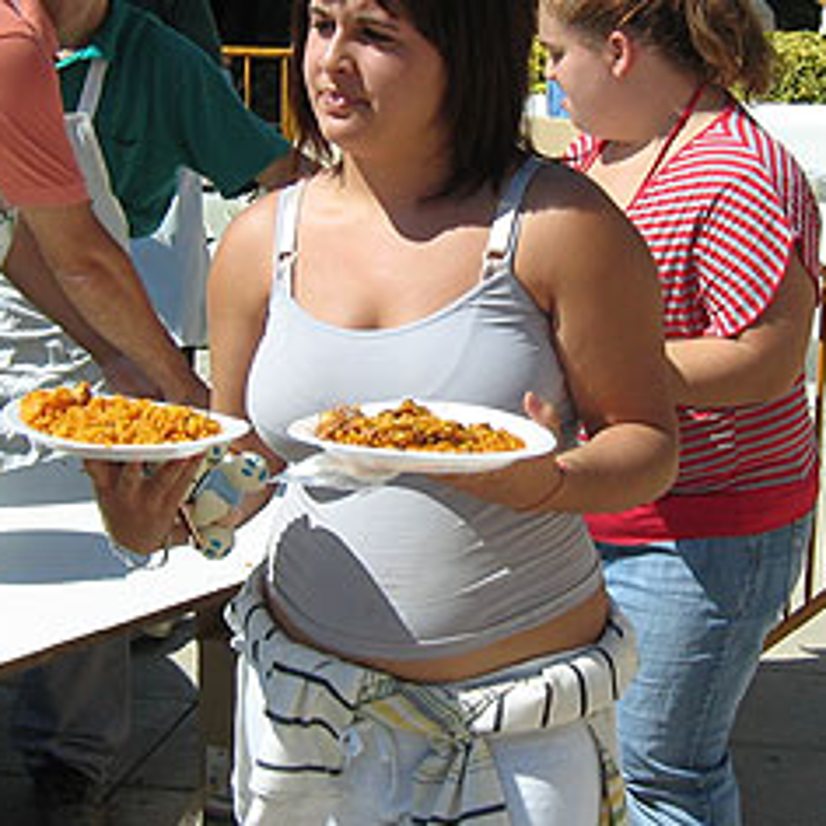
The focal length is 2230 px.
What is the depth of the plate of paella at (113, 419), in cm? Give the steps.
Opposite edges: (11, 407), (238, 444)
Actual span ≈ 30.1 cm
Span in pixels = √((238 − 11)² + (444 − 407)²) = 230 px
Depth = focal length × actual span ÷ span in pixels = 2230 × 30.1 ÷ 230 = 291.8 cm
